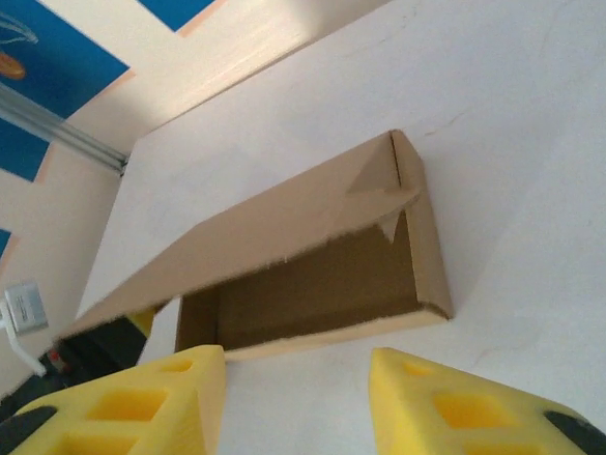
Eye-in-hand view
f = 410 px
additional distance the point at (333,147) beyond the point at (490,321): 17.8 centimeters
range delta the point at (116,175) minus the box located at (315,272): 51.2 centimeters
spatial distance the point at (215,366) to the box located at (315,272): 33.6 centimeters
distance from camera to the point at (280,272): 44.9 centimeters
